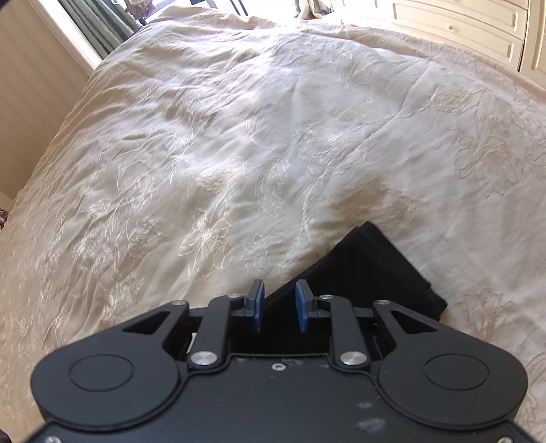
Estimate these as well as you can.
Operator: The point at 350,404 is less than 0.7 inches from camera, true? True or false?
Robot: False.
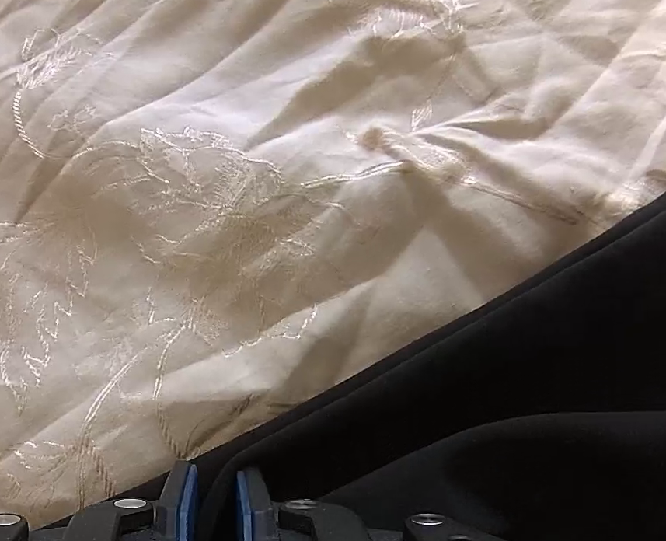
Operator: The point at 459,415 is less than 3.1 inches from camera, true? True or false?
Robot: False.
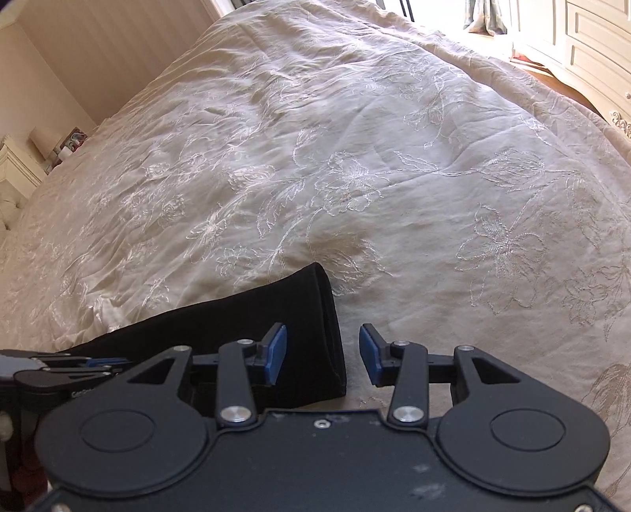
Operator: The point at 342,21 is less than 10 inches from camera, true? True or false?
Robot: False.
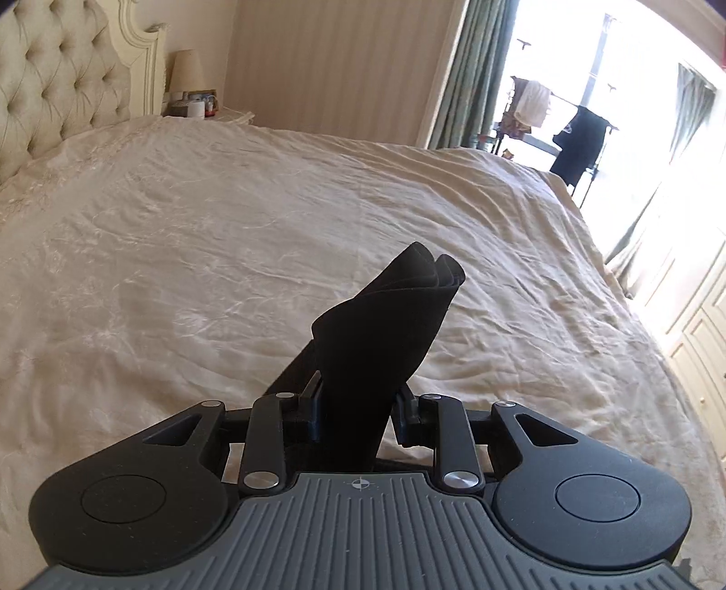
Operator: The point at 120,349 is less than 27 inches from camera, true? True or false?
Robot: True.
